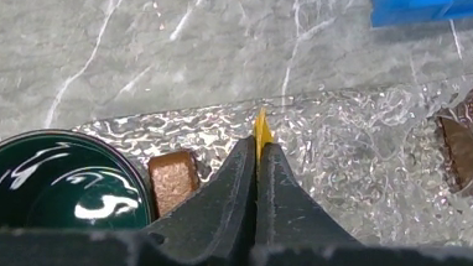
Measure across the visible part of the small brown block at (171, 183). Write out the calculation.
True span ≈ 2.0 cm
Opposite edges: (151, 187), (198, 178)
Apparent span = sqrt((198 - 151)^2 + (187 - 178)^2) = 48 px
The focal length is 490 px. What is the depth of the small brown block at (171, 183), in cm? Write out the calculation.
Depth = focal length * true span / apparent span = 490 * 2.0 / 48 = 20.4 cm
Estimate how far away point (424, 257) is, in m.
0.033
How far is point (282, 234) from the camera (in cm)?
7.9
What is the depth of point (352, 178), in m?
0.307
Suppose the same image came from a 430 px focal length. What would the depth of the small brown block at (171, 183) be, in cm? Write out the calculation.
Depth = focal length * true span / apparent span = 430 * 2.0 / 48 = 17.9 cm
